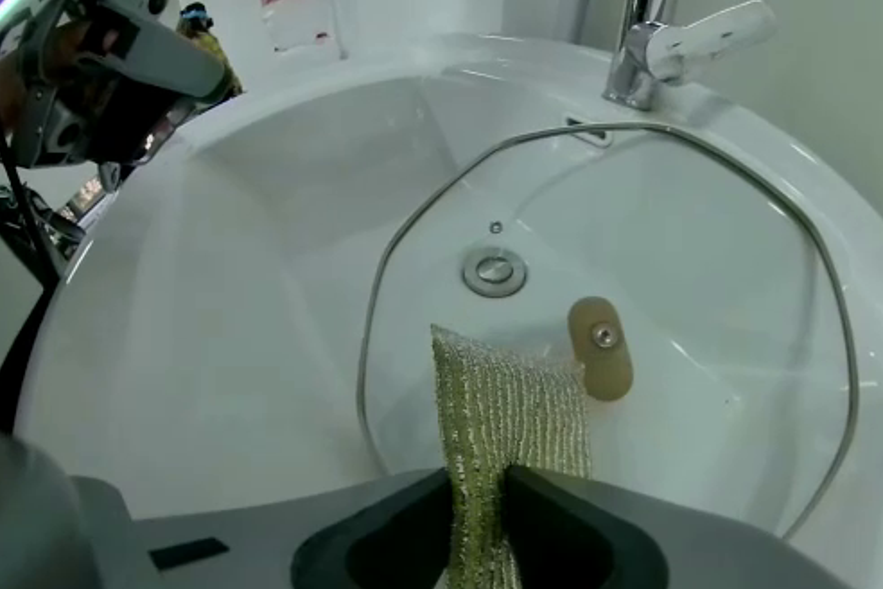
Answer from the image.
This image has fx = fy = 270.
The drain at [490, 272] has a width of 6 cm.
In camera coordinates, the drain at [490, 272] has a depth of 26 cm.
